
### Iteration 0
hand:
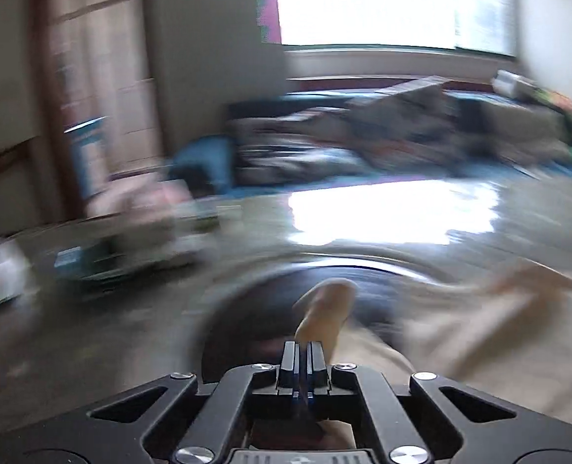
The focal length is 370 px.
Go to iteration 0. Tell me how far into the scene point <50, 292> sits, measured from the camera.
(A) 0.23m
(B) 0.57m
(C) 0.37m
(C)
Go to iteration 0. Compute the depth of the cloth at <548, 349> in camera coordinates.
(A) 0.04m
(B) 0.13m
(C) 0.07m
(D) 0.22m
(D)

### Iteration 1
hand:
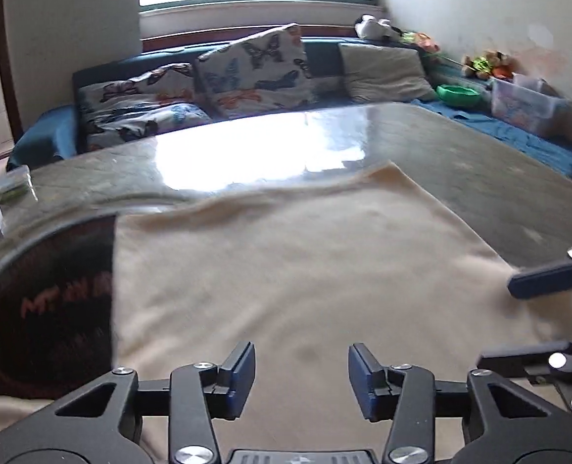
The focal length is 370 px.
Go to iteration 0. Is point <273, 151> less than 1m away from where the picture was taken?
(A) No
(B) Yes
(A)
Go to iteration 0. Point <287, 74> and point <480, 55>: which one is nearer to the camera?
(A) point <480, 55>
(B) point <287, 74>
(B)

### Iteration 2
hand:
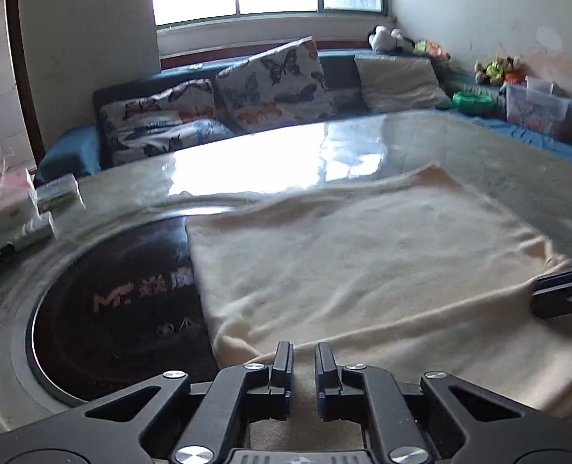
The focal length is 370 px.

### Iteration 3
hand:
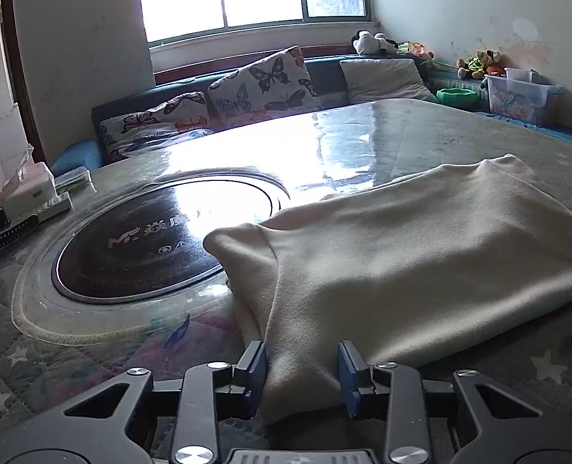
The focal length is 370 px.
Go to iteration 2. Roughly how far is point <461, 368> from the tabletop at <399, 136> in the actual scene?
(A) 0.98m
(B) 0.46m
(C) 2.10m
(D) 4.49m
(B)
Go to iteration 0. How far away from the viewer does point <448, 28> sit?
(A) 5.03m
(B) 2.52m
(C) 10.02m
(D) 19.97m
(B)
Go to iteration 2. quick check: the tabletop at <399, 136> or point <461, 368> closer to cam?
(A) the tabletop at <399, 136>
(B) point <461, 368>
(B)
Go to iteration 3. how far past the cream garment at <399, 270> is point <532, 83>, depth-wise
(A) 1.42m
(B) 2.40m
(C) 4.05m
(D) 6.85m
(A)
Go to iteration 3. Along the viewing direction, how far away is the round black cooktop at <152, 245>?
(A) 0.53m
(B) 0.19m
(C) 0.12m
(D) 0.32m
(D)
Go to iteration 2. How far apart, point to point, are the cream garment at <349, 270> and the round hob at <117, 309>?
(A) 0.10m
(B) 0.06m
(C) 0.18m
(C)
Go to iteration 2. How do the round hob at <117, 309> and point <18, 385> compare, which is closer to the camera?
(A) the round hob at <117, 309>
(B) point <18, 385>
(B)
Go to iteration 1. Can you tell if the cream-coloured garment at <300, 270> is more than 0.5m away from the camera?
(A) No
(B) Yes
(A)
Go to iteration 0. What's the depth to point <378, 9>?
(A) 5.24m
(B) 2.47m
(B)
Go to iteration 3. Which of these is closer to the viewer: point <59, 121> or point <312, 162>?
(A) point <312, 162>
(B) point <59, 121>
(A)
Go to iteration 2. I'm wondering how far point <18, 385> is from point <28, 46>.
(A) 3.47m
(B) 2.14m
(B)
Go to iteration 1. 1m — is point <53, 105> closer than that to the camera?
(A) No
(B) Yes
(A)
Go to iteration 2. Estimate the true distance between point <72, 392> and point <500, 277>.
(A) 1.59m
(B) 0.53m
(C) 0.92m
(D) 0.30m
(D)
